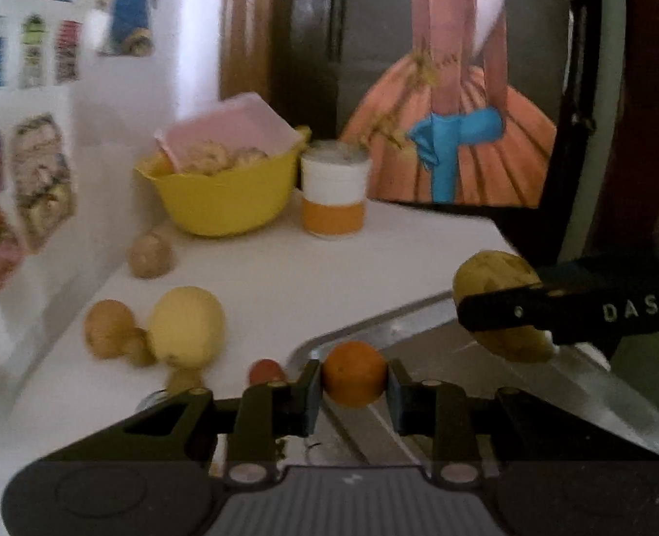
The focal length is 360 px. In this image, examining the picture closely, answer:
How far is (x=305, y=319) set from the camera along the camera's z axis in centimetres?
29.7

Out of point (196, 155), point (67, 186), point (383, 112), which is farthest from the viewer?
point (383, 112)

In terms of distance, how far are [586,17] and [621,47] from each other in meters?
0.128

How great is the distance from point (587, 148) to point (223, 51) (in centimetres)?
96.6

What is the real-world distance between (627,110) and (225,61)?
0.917 meters

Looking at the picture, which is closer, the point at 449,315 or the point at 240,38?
the point at 449,315

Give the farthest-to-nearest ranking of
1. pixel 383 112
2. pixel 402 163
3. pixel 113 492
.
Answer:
pixel 402 163
pixel 383 112
pixel 113 492

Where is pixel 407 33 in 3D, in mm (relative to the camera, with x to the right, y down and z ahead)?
(157, -498, 632)

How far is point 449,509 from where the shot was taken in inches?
1.73

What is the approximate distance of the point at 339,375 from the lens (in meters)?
0.135

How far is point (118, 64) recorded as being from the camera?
0.304 meters

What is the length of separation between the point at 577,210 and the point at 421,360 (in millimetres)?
946

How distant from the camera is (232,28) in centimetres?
42.3

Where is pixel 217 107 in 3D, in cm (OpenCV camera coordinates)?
(-14.0, -19.9, 40.2)

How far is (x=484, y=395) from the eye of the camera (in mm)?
218

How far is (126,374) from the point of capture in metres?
0.226

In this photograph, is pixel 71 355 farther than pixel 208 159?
No

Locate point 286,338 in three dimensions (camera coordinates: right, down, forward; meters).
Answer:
(-0.034, 0.054, 0.275)

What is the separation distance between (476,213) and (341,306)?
2.268 feet

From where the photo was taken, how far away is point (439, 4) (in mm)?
601

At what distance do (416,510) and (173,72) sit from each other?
22.33 inches

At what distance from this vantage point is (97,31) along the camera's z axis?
244 mm
